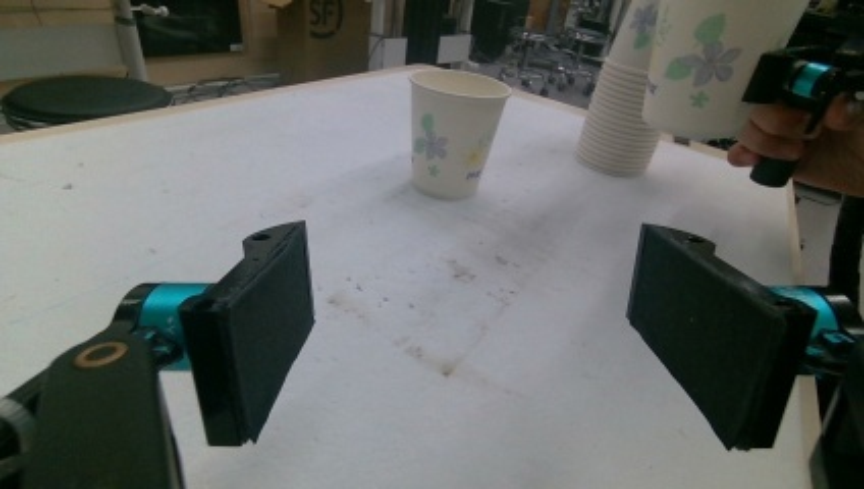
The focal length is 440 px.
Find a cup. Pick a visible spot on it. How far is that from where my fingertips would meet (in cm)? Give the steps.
Where the fingertips would meet: pixel (469, 273), depth ≈ 11.4 cm
Cup: pixel (457, 96), depth ≈ 28.5 cm
Forward = object depth - fingertip depth = 28.5 - 11.4 = 17.1 cm
Right of the fingertips ≈ 0.7 cm
Down from the fingertips ≈ -10.3 cm
Distance = √(forward² + right² + down²) = √(17.1² + 0.7² + (-10.3)²) = 20.0 cm
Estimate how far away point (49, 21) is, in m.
1.643
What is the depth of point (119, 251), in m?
0.240
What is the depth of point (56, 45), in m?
1.508
